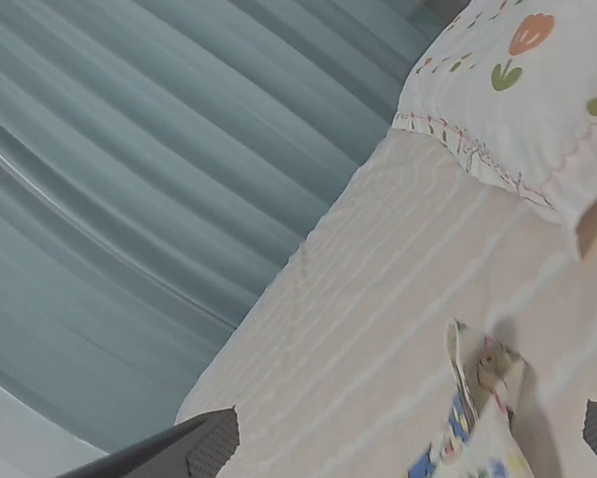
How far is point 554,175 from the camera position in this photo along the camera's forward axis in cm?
20.0

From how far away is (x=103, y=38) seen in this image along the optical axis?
4.341 ft

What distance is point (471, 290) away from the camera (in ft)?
0.964

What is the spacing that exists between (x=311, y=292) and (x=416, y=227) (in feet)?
1.125

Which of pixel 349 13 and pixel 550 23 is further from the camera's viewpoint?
pixel 349 13

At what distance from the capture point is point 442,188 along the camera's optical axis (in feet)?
1.498

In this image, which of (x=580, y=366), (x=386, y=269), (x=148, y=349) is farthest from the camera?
(x=148, y=349)

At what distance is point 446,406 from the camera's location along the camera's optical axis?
24.4 cm

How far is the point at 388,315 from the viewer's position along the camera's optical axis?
0.409m

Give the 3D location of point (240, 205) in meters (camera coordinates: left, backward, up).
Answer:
(0.240, -1.532, 0.133)

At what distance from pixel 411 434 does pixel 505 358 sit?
0.106m

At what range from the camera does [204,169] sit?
1.491 meters

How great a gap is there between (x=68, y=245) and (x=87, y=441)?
1512mm

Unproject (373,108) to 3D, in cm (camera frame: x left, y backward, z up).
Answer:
(-27.1, -134.0, 50.0)

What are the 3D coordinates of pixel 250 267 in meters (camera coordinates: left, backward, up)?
(0.209, -1.638, -0.122)

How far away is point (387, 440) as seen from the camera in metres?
0.283

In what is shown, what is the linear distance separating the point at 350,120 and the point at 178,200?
77.2cm

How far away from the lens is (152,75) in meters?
1.366

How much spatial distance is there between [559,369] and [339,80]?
1.324 metres

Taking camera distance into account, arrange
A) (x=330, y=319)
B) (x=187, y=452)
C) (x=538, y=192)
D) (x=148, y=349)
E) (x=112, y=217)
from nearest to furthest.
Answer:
1. (x=187, y=452)
2. (x=538, y=192)
3. (x=330, y=319)
4. (x=112, y=217)
5. (x=148, y=349)

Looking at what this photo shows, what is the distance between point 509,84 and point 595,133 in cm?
8.7

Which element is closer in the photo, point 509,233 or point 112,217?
point 509,233
